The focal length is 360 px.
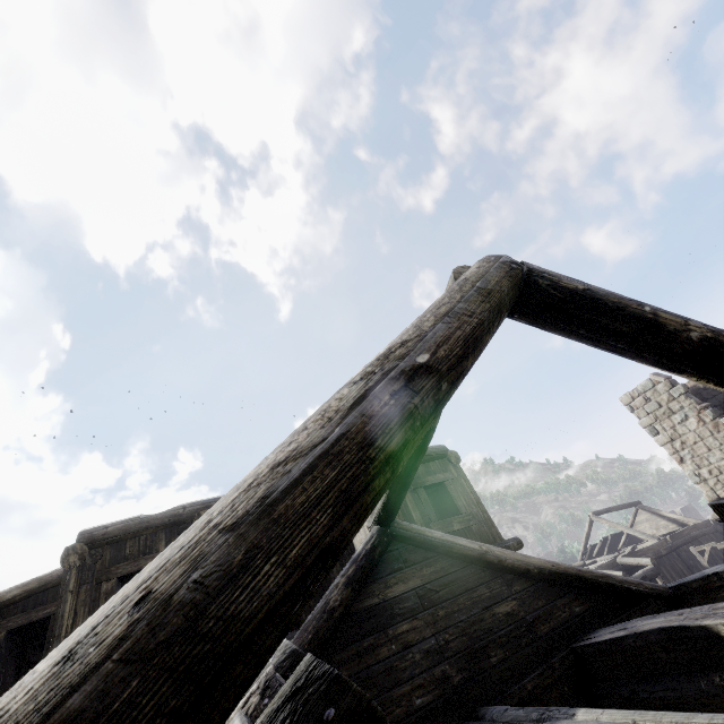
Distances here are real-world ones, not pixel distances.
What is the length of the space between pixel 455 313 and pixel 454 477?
351 inches

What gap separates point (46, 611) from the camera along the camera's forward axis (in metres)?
7.64

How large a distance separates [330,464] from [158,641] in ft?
1.96

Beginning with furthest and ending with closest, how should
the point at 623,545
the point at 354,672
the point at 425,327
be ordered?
the point at 623,545, the point at 354,672, the point at 425,327

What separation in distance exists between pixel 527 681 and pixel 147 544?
6849 mm

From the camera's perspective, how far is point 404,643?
195 inches

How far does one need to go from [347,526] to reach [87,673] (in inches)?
27.1

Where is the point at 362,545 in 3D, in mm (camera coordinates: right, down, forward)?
(9, 2904, 5719)

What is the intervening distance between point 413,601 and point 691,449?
1506 cm

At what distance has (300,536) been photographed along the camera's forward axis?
103 centimetres

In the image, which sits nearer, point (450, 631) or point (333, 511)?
point (333, 511)

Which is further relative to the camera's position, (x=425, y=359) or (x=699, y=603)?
(x=699, y=603)

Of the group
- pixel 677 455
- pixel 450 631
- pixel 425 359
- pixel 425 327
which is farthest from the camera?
pixel 677 455

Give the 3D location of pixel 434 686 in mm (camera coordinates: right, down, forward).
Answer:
(945, 4197, 4688)

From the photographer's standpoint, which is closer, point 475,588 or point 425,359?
point 425,359

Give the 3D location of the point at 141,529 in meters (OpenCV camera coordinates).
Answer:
(-4.37, 3.34, 7.19)

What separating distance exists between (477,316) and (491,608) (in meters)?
5.46

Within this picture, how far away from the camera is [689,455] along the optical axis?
1427 cm

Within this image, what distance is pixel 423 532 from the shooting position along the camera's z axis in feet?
19.8

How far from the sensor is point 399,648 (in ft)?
16.1

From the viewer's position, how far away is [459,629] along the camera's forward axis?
522cm

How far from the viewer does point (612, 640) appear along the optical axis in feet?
14.9

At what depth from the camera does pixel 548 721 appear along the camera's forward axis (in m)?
3.28
